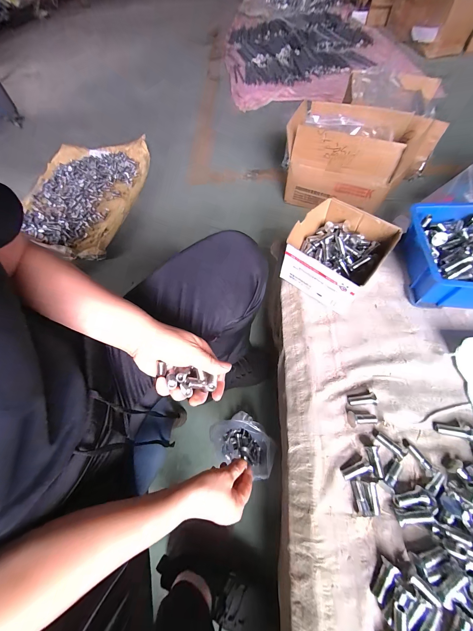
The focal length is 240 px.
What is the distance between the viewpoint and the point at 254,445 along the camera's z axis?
560 mm

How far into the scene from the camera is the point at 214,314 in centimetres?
35.5

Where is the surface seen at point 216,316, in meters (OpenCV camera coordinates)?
(-0.030, 0.002, 0.358)

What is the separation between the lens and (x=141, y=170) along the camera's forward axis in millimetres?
1184

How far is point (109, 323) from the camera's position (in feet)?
0.94

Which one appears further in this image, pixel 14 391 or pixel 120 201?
pixel 120 201

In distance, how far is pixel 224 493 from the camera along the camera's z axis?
321 mm

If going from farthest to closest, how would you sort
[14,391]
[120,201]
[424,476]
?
[120,201] → [424,476] → [14,391]

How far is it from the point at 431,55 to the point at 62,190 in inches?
103.54

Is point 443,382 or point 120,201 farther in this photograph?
point 120,201

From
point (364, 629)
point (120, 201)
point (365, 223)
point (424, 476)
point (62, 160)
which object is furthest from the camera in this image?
point (62, 160)

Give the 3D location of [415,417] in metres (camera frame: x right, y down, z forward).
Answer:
(0.242, 0.138, 0.328)

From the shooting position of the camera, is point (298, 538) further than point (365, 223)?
No

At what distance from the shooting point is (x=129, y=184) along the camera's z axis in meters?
1.14

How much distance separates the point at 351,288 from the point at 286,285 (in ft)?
0.41

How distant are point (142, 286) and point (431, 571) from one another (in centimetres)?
48.6

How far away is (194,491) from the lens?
310mm

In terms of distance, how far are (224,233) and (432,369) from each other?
0.37m

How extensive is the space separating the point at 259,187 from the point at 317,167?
1.338 ft

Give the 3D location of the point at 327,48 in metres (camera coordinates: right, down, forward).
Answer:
(0.727, -2.127, 1.938)

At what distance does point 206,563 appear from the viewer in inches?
17.08

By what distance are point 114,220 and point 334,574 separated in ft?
3.96

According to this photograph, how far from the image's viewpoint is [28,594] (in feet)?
0.70
